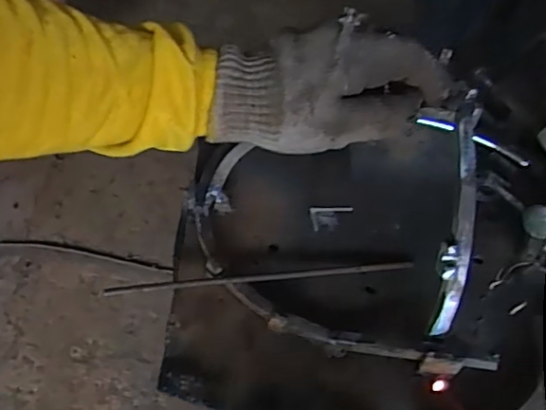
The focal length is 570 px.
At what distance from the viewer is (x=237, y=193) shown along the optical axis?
460 millimetres

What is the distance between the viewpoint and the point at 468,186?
1.152ft

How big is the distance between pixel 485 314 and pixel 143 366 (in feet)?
3.200

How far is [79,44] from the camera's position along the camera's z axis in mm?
309

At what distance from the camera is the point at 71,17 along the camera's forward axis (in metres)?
0.313

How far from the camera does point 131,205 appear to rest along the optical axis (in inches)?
59.18

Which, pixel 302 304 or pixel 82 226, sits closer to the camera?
pixel 302 304

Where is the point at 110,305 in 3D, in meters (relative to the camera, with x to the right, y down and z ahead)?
(-0.375, 0.230, 1.322)

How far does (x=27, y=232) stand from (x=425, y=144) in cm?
119.6

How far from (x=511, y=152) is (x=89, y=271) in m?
1.102

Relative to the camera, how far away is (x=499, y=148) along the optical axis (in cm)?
52.1

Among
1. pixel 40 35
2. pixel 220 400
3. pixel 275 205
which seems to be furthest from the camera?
pixel 275 205

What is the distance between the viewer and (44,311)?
4.301ft

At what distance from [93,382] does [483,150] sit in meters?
1.006

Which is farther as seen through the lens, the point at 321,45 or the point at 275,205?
the point at 275,205

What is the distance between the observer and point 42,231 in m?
1.442

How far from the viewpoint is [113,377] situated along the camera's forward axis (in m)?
1.233

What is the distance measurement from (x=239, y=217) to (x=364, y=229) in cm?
10.1

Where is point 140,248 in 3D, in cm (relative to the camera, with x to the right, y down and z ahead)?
(-32.8, 10.7, 142.1)

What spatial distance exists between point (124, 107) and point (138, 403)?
3.322 feet

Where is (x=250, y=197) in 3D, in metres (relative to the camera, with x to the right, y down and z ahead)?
(-0.018, -0.006, 0.462)

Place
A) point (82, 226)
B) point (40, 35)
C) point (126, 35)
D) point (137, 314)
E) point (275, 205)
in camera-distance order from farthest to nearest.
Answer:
point (82, 226), point (137, 314), point (275, 205), point (126, 35), point (40, 35)

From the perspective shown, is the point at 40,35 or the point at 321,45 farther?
the point at 321,45
